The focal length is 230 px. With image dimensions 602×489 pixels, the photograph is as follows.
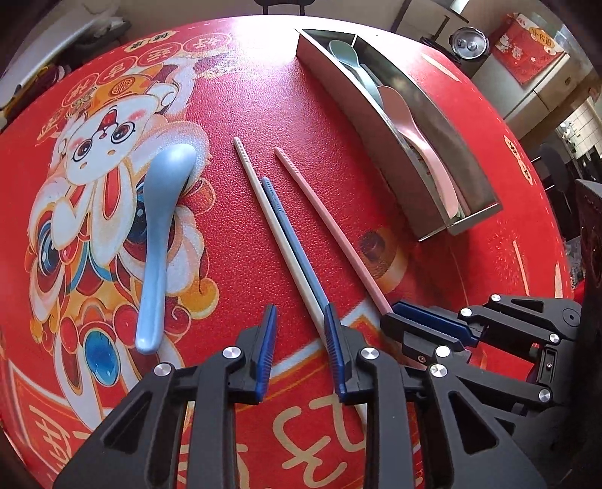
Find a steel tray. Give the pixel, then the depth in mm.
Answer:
[470,222], 129 mm

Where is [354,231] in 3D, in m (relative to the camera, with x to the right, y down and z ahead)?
(0.038, -0.013, 0.156)

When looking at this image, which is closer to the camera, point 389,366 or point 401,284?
point 389,366

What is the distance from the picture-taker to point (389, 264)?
0.503 feet

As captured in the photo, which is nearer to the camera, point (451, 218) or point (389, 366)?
point (389, 366)

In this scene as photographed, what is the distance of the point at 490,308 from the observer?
10.5cm

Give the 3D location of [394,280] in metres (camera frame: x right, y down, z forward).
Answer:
(0.066, 0.021, 0.150)

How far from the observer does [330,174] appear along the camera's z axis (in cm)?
16.6

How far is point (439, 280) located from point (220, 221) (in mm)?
167

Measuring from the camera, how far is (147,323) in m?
0.105

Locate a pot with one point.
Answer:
(468, 45)

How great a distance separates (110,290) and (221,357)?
10.7 centimetres

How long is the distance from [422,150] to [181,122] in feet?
0.696

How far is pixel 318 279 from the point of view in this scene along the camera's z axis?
142 millimetres

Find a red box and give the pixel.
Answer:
(527,49)

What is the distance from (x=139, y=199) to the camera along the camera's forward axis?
5.35 inches

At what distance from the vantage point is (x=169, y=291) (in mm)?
124

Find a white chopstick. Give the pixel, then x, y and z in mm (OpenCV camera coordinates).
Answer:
(260, 196), at (-25, -36, 148)

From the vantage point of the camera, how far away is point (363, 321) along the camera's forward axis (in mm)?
139

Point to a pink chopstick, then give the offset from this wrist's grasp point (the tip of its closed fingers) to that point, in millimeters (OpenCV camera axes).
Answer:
(330, 225), offset (21, -51, 20)

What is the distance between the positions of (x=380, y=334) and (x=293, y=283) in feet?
0.218

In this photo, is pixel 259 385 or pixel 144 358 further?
pixel 144 358

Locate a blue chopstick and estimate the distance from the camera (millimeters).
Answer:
(290, 237), 143 millimeters
